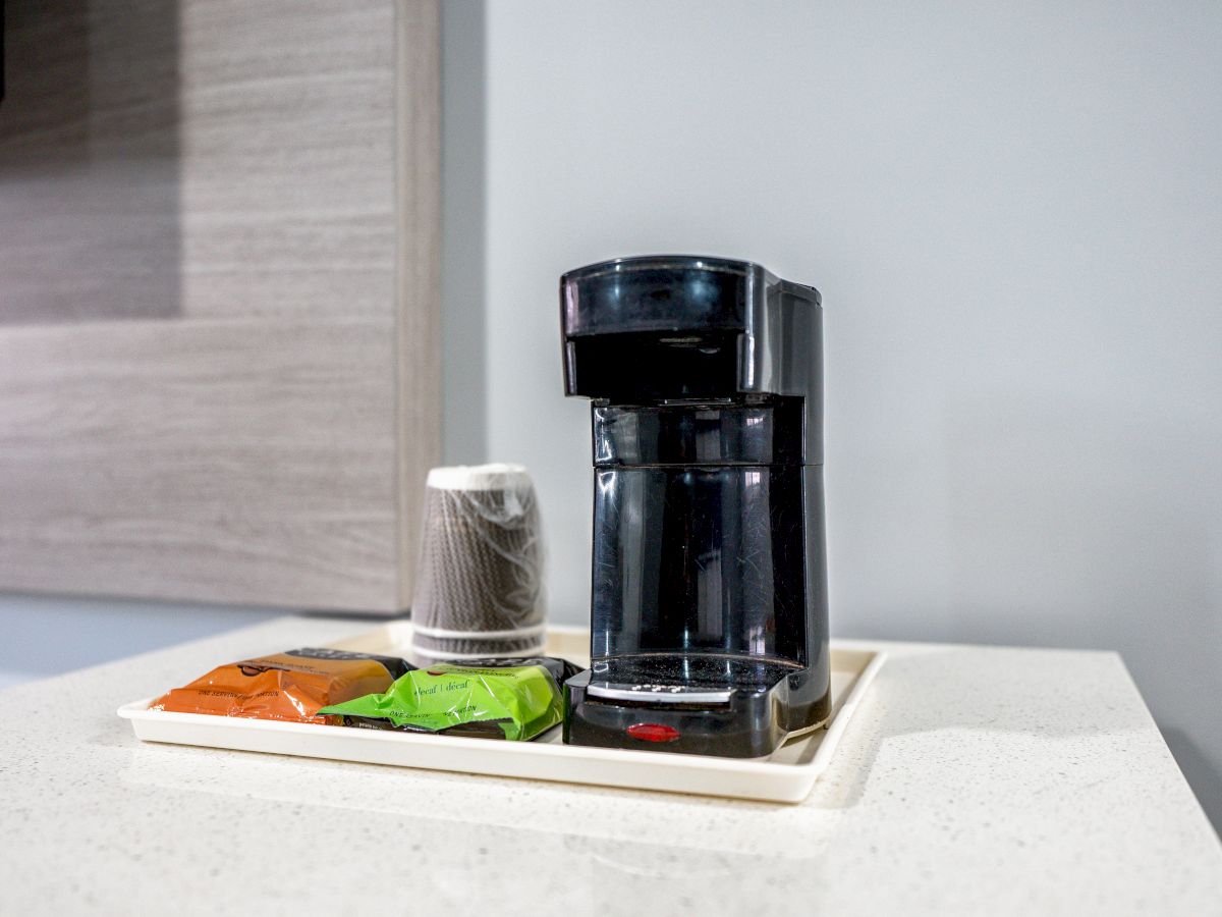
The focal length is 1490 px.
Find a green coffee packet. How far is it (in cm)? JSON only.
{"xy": [468, 698], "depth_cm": 75.6}
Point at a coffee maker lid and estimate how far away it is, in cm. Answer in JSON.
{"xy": [660, 293], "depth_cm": 72.9}
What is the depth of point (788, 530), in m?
0.81
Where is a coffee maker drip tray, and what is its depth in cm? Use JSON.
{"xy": [684, 678], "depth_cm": 77.2}
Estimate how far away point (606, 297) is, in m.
0.74
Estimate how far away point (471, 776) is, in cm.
72.9
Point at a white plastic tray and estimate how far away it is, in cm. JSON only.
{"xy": [534, 756], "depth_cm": 71.8}
